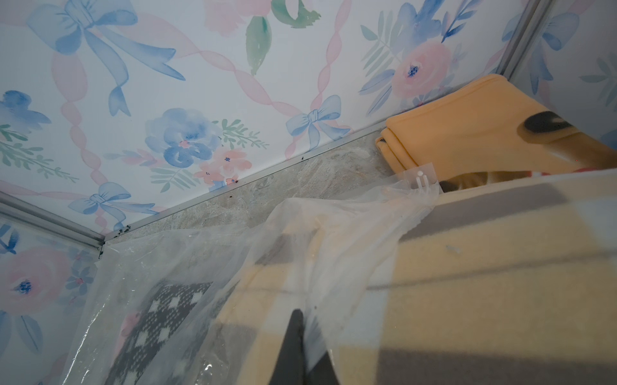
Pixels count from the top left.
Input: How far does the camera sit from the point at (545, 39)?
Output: 48.1 cm.
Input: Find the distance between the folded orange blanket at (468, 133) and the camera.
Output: 43.9 cm.
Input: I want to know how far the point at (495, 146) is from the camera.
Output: 41.2 cm.
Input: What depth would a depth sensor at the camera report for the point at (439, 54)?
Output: 50.0 cm.
